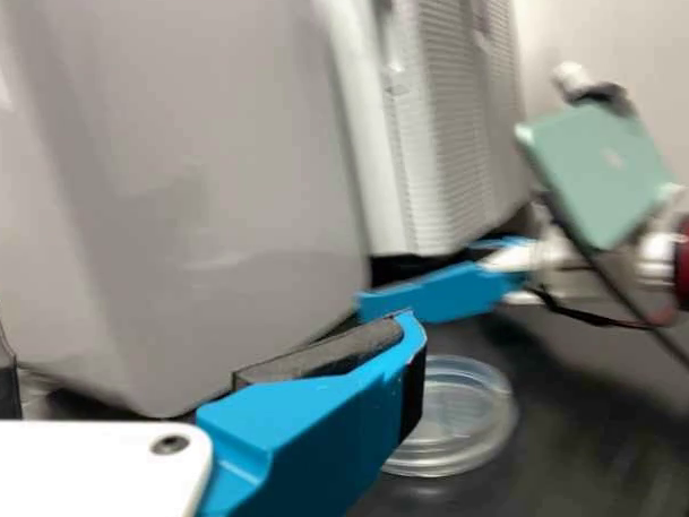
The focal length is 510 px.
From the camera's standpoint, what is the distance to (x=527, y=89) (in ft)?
2.357

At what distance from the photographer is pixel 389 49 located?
0.474 metres

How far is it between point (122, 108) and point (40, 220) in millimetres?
84

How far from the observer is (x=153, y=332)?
336 millimetres

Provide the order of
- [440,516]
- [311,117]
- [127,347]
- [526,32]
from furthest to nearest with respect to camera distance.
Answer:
[526,32] > [311,117] > [127,347] > [440,516]

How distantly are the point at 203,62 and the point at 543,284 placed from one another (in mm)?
277

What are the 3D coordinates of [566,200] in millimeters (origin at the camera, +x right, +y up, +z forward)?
(104, 27, 240)

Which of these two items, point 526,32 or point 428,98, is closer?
point 428,98

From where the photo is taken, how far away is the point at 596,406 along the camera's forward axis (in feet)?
0.913

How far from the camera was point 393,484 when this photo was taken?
0.808ft

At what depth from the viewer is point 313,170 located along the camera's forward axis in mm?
458

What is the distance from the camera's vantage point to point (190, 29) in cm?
35.0

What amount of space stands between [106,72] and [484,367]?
286mm

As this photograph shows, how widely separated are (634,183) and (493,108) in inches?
14.00

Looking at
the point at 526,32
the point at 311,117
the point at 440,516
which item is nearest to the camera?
the point at 440,516

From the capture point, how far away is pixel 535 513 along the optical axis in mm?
211

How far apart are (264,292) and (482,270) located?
172 millimetres

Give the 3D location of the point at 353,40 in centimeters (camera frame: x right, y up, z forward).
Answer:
(0.8, 20.5, 48.0)

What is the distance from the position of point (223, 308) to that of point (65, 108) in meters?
0.167

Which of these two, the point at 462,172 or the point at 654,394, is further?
the point at 462,172

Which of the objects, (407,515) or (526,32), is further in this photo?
(526,32)

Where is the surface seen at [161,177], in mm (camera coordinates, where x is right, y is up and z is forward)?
(-121, 54, 336)

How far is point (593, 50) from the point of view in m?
0.654
